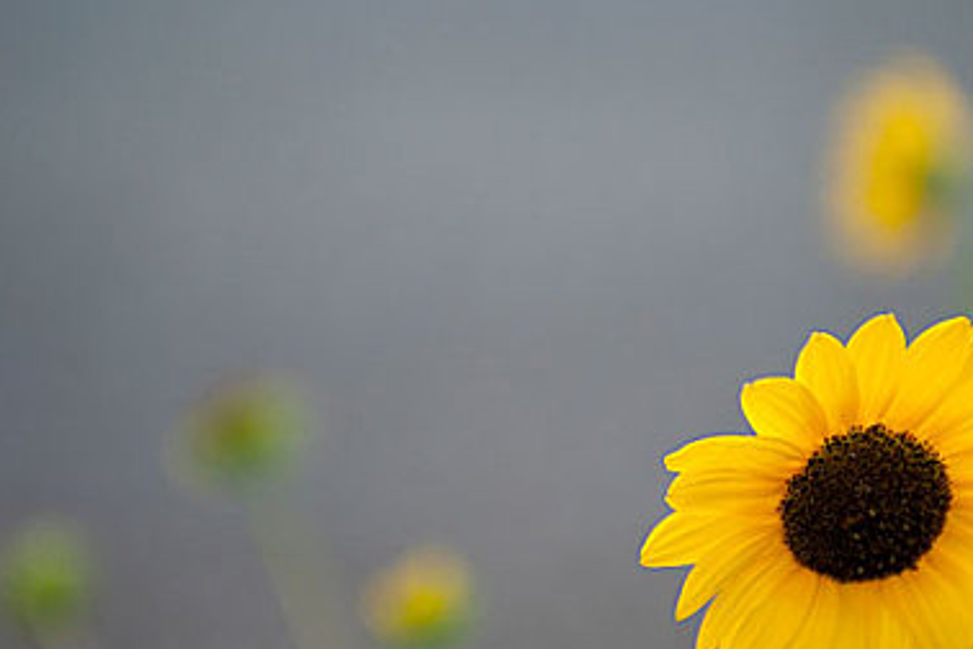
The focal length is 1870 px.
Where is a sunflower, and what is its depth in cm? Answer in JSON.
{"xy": [879, 516], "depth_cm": 28.1}
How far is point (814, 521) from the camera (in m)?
0.280
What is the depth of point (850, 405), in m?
0.276
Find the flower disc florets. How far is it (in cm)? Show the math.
Location: (866, 506)
Edge pixels: (788, 547), (943, 464)
Size in the image = √((943 - 788)² + (547 - 464)²) = 176 px
Real size ≈ 2.6 cm
Depth = focal length · real size / size in the image = 1870 · 2.6 / 176 = 27.6 cm
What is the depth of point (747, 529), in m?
0.282
